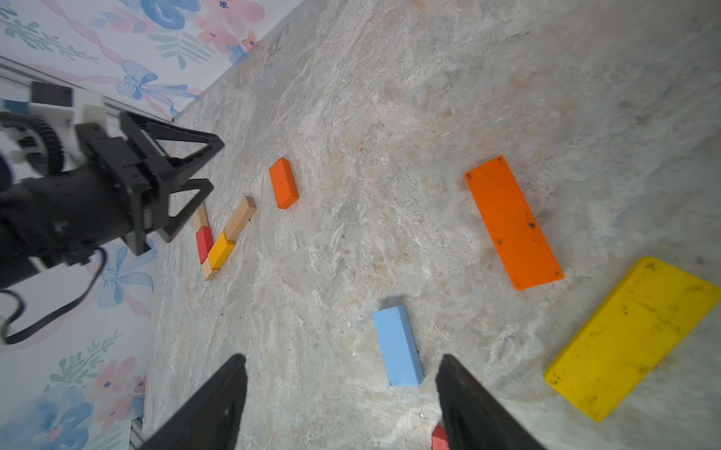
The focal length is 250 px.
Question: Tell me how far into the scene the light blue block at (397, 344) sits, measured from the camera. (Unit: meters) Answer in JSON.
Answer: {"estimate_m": 0.222}

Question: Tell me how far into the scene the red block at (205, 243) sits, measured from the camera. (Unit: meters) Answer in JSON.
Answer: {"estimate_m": 0.452}

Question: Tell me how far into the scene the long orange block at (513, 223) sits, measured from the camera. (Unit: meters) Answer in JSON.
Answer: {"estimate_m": 0.183}

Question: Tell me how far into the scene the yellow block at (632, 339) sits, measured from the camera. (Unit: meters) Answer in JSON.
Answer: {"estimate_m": 0.142}

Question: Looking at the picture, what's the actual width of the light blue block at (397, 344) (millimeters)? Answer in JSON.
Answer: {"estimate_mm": 32}

